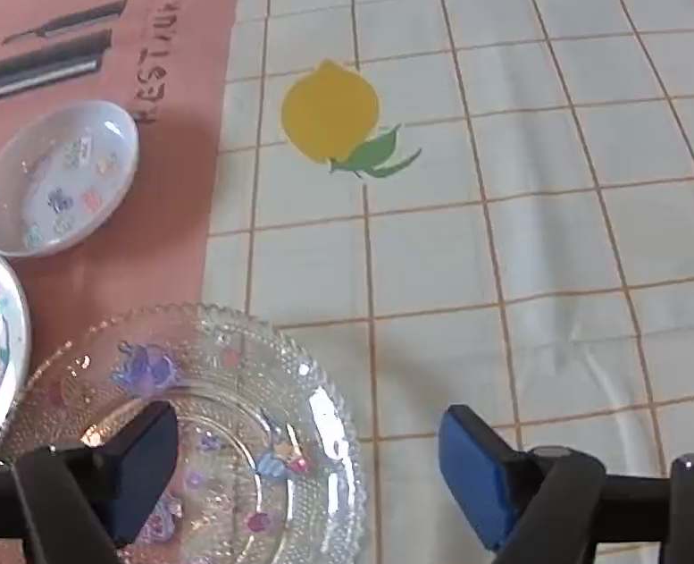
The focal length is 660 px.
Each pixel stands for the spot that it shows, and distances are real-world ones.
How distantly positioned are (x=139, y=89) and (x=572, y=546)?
1.138 ft

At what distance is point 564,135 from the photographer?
0.285m

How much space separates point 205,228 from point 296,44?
4.85 inches

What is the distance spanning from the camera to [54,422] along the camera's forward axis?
0.246 metres

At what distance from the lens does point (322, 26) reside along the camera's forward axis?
13.85 inches

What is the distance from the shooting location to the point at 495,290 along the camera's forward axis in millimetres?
253

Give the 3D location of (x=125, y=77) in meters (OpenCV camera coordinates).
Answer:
(-0.127, -0.118, 0.360)

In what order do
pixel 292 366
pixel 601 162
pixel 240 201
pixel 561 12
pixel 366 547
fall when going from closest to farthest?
pixel 366 547 < pixel 292 366 < pixel 601 162 < pixel 240 201 < pixel 561 12

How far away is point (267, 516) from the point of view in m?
0.223

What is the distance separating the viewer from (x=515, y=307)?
0.248 m

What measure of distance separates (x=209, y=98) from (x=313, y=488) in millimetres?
211

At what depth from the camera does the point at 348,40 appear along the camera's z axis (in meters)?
0.341

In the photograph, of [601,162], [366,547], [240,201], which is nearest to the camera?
[366,547]

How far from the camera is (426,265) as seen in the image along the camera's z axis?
26.4cm

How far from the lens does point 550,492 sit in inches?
3.29

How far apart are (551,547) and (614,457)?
0.161m

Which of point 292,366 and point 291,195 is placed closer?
point 292,366

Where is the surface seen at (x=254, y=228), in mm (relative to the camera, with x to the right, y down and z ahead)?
(-40, -23, 289)

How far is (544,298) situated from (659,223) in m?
0.062

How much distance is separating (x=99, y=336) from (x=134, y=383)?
0.079 ft

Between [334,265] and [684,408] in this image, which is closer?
[684,408]

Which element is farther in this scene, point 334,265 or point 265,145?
point 265,145

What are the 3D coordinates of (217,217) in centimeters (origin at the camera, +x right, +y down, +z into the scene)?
(-5.8, -2.9, 29.6)
